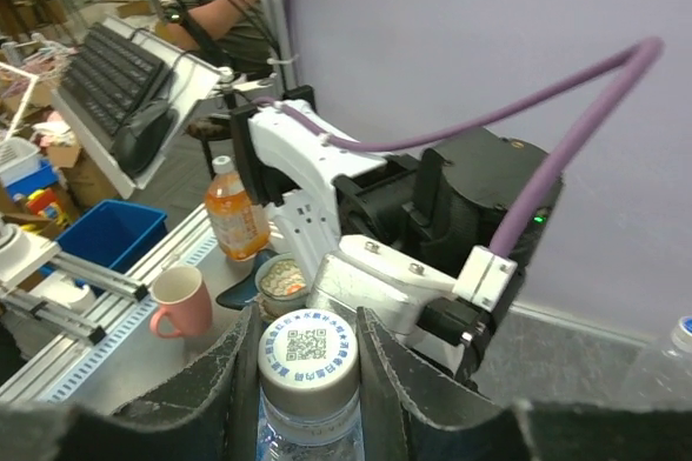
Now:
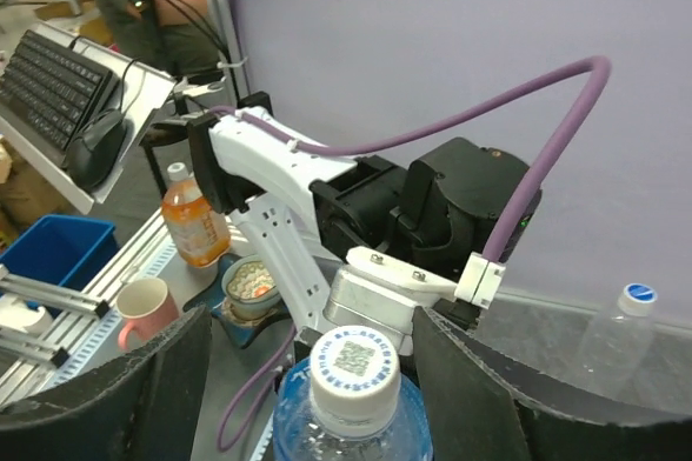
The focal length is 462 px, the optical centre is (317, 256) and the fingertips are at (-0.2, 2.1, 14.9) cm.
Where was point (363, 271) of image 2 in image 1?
[353, 258]
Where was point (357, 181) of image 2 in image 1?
[381, 179]
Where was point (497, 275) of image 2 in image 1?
[503, 272]
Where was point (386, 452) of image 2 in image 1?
out of view
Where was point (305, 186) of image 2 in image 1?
[328, 180]
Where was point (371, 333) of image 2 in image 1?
[333, 320]
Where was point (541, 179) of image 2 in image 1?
[562, 168]
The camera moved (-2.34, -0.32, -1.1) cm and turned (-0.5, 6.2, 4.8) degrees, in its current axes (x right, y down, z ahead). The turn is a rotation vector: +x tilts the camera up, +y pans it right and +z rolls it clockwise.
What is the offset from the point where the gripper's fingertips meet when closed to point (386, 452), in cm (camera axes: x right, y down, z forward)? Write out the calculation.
Match in image 1: out of view, so can't triangulate
Depth by eye ≈ 16.2 cm
Right of the camera = (x − centre x) × depth / focal length = (386 − 317) × 16.2 / 462 = 2.4 cm
Down from the camera = (y − centre y) × depth / focal length = (452 − 256) × 16.2 / 462 = 6.9 cm
Offset = (right, down, depth) − fingertips = (2.4, 6.9, 16.2) − (-0.2, 2.1, 14.9) = (2.6, 4.8, 1.3) cm
Between the fingers? no
